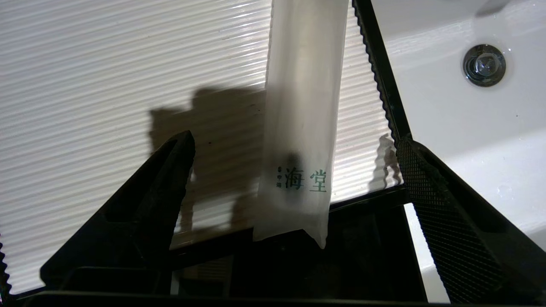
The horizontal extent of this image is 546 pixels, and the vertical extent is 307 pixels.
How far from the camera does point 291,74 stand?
0.484 feet

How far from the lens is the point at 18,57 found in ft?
0.500

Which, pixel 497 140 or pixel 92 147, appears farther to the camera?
pixel 497 140

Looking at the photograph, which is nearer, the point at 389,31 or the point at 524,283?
the point at 524,283

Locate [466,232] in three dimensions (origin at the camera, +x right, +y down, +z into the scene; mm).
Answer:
(63, 24, 90)

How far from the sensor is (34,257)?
0.451 ft

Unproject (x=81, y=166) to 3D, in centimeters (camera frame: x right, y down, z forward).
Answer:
(-10.4, 0.5, 14.8)

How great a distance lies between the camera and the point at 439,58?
358mm

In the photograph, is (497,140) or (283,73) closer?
(283,73)

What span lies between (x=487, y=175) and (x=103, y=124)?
41.1 cm

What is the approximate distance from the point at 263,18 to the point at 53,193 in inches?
5.81

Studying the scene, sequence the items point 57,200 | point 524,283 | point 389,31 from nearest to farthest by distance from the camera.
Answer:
point 524,283, point 57,200, point 389,31

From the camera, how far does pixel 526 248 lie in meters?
0.082

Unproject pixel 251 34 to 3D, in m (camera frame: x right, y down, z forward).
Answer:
(-0.013, -0.069, 0.155)

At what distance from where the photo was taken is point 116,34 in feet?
0.510

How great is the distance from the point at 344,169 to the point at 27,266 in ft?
0.549

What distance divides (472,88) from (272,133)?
1.126ft

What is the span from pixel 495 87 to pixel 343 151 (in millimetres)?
339

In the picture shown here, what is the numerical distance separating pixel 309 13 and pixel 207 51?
0.061 metres

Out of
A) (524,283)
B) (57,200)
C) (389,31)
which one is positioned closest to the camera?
(524,283)

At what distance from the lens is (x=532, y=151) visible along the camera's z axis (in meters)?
0.349

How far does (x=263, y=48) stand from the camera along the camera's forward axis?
15.4 centimetres

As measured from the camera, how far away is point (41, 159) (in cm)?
14.7
